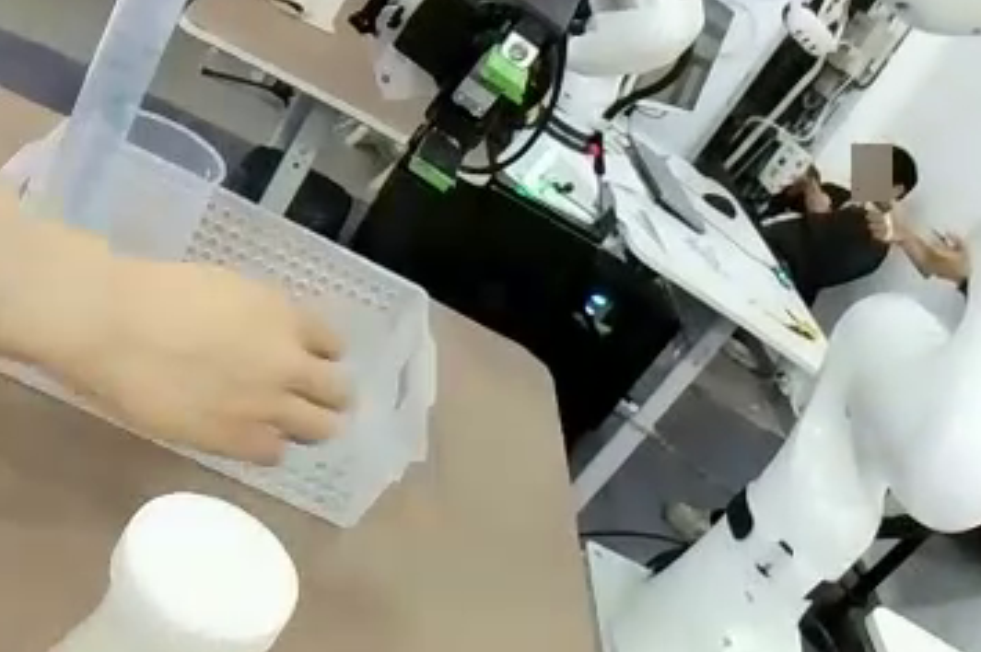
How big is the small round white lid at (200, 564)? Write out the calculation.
Actual span ≈ 5.0 cm
Opposite edges: (134, 520), (286, 621)
Span in pixels = sqrt((286 - 134)^2 + (621 - 520)^2) = 182 px
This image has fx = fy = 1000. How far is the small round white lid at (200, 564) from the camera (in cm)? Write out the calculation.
Depth = focal length * actual span / span in pixels = 1000 * 5.0 / 182 = 27.5 cm
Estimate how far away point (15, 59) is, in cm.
299.8
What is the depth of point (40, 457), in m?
0.509
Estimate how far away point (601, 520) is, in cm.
262.7
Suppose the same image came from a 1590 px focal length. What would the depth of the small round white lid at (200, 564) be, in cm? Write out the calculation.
Depth = focal length * actual span / span in pixels = 1590 * 5.0 / 182 = 43.7 cm
